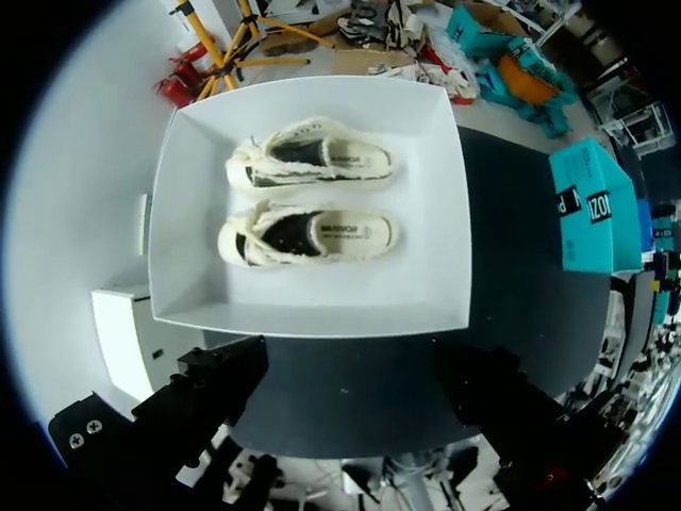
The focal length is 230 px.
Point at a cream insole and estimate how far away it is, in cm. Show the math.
Location: (348, 233)
Endpoints: (354, 211), (354, 256)
Apparent size = 256 − 211 = 45 px
Actual size ≈ 6.4 cm
Depth = focal length × actual size ÷ apparent size = 230 × 6.4 ÷ 45 = 32.7 cm
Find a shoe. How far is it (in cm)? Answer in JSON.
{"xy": [268, 234], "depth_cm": 27.6}
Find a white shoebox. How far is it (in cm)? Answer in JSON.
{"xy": [412, 290], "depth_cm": 34.8}
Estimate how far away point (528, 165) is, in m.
0.350
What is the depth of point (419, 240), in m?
0.347
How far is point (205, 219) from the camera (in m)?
0.326
